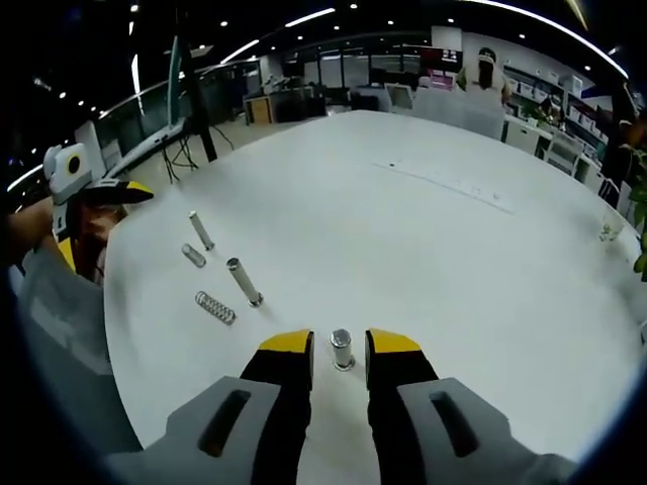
The camera is separated from point (449, 332) by 0.157 meters.
The camera is separated from point (197, 237) by 0.288 meters.
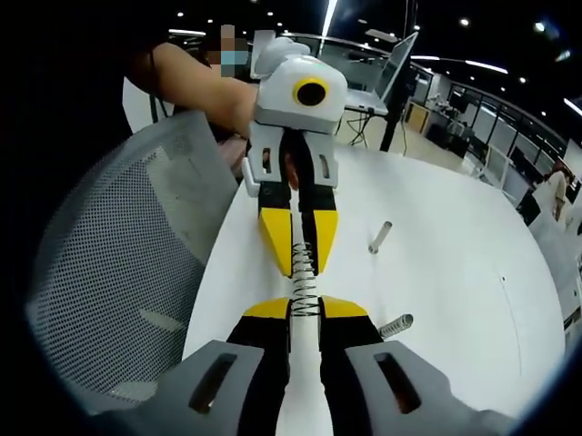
The camera is separated from point (394, 126) by 0.585 meters.
The camera is separated from point (278, 193) by 0.140 meters.
